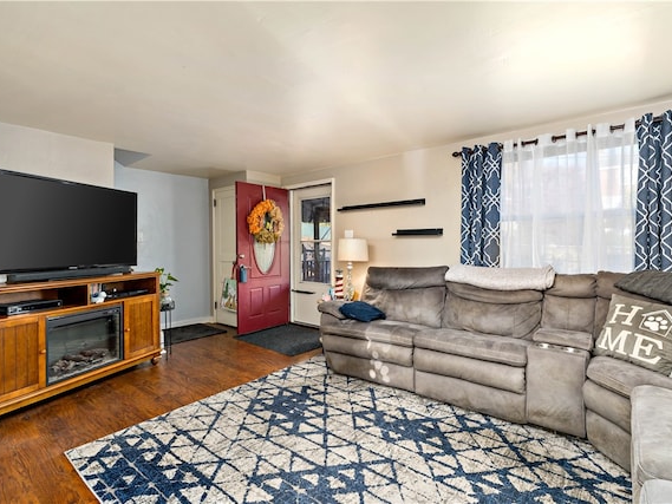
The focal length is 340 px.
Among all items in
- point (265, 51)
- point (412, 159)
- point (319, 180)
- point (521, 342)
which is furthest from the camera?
point (319, 180)

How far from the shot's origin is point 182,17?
1.60m

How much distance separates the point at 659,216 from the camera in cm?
250

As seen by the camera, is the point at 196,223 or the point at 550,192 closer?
the point at 550,192

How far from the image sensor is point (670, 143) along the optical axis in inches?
97.1

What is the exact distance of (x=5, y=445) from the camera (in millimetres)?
2077

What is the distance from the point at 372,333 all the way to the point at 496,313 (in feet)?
3.39

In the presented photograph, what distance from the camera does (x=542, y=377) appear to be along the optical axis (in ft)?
7.13

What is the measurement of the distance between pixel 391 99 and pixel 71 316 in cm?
304

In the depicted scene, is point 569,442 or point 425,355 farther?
point 425,355

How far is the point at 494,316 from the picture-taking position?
9.10 feet

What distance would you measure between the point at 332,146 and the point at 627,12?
8.55 feet

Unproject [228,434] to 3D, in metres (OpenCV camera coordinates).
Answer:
(-0.67, 1.14, 2.13)

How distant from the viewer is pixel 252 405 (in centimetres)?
254

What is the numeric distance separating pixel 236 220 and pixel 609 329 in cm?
398

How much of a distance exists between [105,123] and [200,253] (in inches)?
104

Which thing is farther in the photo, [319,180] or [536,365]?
[319,180]

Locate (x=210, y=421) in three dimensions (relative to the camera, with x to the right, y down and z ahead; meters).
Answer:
(-0.84, 1.14, 2.30)

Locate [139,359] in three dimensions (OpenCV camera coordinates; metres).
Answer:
(-1.87, 1.03, 3.28)

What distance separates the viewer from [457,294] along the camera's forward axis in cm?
309

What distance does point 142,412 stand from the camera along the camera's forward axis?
246cm

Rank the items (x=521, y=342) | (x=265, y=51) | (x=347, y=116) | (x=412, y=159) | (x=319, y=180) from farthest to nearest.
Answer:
(x=319, y=180)
(x=412, y=159)
(x=347, y=116)
(x=521, y=342)
(x=265, y=51)

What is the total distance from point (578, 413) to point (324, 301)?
220 cm
